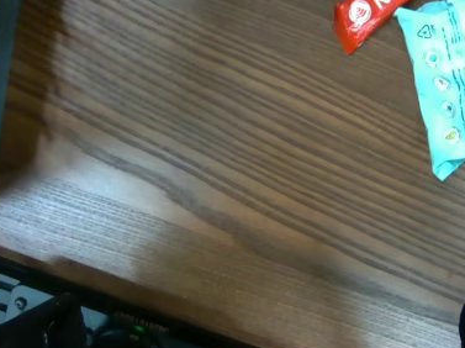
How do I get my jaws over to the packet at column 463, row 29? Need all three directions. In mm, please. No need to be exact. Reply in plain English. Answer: 114 mm right, 44 mm up and 190 mm forward from the fingertips.
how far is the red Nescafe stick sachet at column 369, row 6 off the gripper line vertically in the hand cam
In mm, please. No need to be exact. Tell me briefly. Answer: That's 54 mm up, gripper frame.
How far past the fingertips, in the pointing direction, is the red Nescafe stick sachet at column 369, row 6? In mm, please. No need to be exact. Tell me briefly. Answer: 220 mm forward.
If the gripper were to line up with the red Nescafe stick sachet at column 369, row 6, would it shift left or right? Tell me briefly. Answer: Going by the photo, right.
